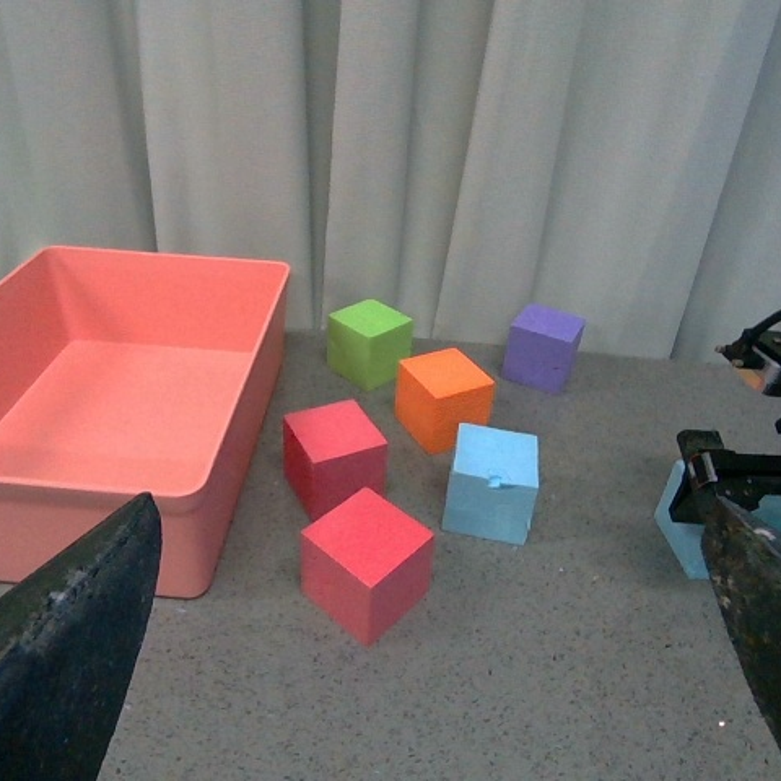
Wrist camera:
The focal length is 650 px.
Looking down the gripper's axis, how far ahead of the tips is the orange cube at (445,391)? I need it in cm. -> 38.4 centimeters along the approach axis.
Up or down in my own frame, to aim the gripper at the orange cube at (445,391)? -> Move down.
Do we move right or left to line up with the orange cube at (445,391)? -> The answer is right.
